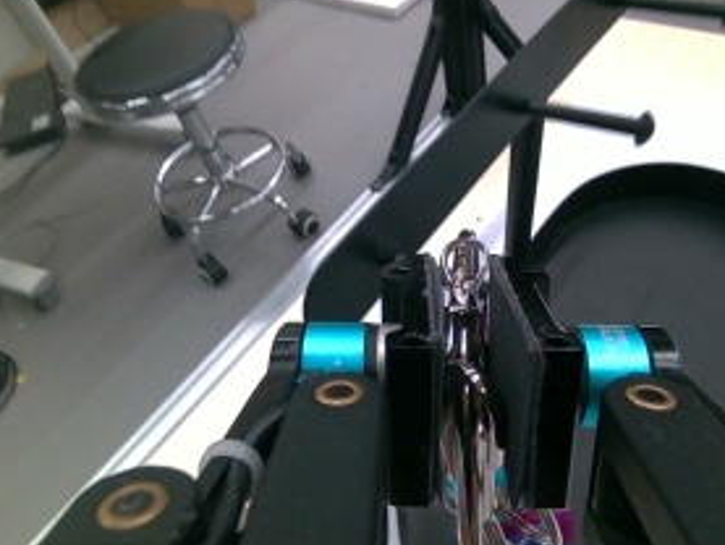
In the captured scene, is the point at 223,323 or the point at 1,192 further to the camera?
the point at 1,192

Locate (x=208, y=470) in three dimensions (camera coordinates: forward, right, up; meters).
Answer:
(0.066, -0.017, -0.023)

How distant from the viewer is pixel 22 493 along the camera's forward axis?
3.616ft

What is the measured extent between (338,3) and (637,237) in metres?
1.99

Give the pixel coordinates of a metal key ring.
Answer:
(461, 268)

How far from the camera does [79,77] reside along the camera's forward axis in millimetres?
1095

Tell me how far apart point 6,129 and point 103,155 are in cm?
39.9

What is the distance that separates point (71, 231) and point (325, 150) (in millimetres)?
707

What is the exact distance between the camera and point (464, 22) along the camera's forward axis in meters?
1.29

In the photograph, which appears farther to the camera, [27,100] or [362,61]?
[27,100]

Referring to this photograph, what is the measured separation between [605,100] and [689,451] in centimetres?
43.9

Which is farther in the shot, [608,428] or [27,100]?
[27,100]

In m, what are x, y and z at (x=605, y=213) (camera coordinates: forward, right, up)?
(0.363, 0.161, 0.039)

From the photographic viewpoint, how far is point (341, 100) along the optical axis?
169.6 cm

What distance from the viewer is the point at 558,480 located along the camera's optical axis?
0.08 meters

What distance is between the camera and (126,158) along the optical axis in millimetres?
1732

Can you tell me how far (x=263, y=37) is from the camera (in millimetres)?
2045

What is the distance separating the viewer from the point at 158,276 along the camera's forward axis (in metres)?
1.38
